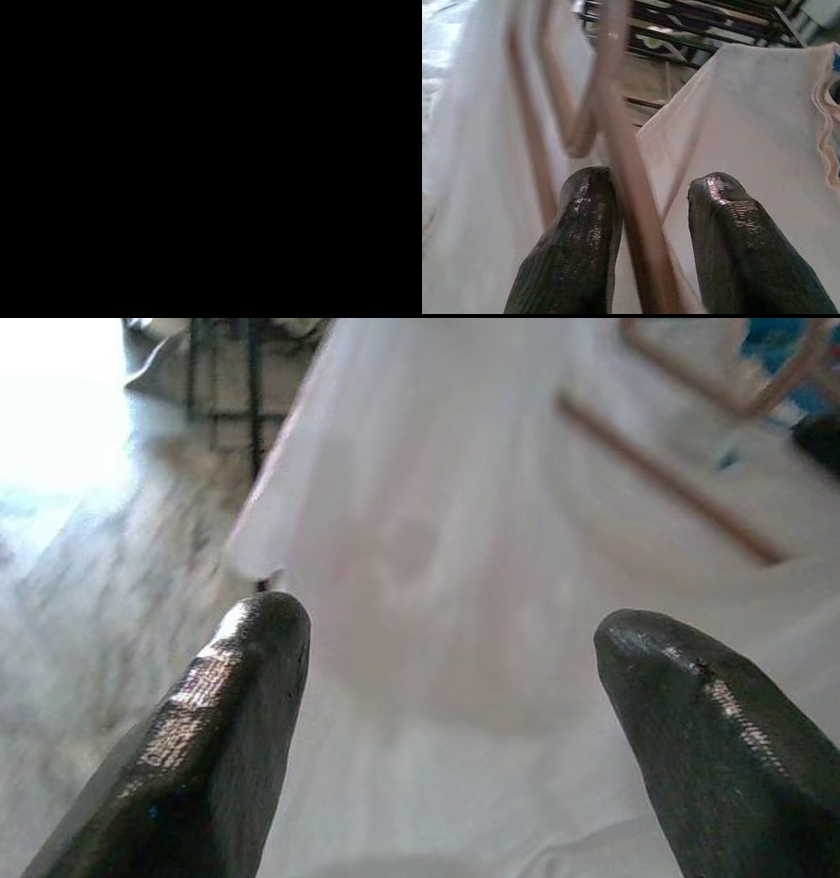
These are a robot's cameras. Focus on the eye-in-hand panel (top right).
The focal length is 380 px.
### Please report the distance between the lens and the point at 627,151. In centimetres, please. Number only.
9.1

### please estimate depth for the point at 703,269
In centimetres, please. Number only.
7.8

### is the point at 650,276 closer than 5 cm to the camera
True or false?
False.

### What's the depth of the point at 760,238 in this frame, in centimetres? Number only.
6.7

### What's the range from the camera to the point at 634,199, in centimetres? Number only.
8.4

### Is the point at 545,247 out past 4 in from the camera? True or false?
False.

